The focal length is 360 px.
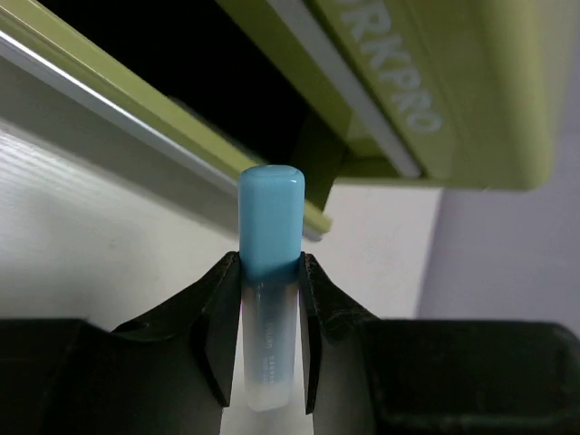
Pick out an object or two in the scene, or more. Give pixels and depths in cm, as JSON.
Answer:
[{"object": "light blue marker", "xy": [271, 214], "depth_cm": 13.2}]

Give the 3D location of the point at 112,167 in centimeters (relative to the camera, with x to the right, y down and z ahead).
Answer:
(-10.7, -3.4, 22.1)

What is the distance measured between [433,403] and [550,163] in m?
0.226

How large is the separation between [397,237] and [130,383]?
0.529 metres

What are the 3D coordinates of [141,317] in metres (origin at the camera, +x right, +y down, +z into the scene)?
(-0.033, 0.022, 0.082)

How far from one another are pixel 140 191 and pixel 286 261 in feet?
0.461

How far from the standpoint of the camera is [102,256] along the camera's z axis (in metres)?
0.221

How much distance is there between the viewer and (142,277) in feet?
0.796

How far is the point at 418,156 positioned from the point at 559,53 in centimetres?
8.2

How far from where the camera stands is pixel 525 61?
13.4cm

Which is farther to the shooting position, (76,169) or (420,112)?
(76,169)

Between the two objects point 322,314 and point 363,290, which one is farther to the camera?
point 363,290

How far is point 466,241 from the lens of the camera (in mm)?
681

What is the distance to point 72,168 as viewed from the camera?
205 millimetres

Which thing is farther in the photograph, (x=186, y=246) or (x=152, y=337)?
(x=186, y=246)

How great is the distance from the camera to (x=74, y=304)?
21.2cm

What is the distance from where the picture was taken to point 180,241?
26.2 cm

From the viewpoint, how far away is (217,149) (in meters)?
0.180
